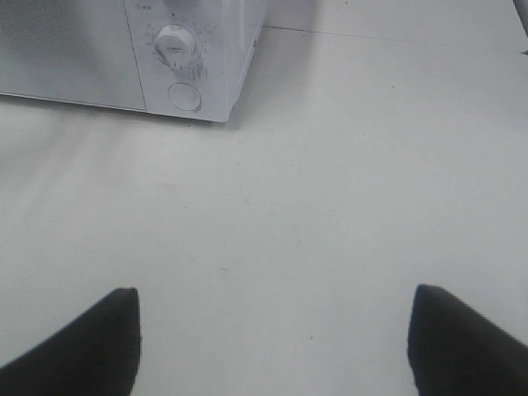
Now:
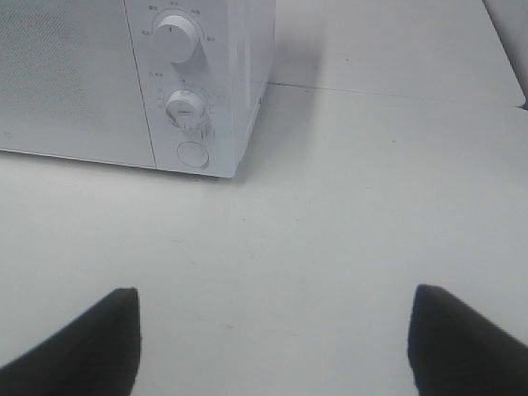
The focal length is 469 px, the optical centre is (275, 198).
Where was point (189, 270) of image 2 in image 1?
[182, 214]
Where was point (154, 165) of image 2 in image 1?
[145, 108]
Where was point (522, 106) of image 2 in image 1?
[527, 52]
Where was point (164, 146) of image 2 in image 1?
[154, 87]
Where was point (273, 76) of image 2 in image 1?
[269, 19]
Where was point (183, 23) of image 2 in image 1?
out of view
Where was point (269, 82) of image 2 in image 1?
[265, 25]
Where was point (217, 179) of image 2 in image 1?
[211, 123]
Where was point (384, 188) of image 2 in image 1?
[382, 134]
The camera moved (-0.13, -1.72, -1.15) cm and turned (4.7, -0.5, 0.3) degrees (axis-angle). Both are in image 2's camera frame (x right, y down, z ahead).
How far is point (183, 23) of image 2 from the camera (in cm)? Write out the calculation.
In image 1: out of view, so can't triangulate
Depth: about 41.2 cm
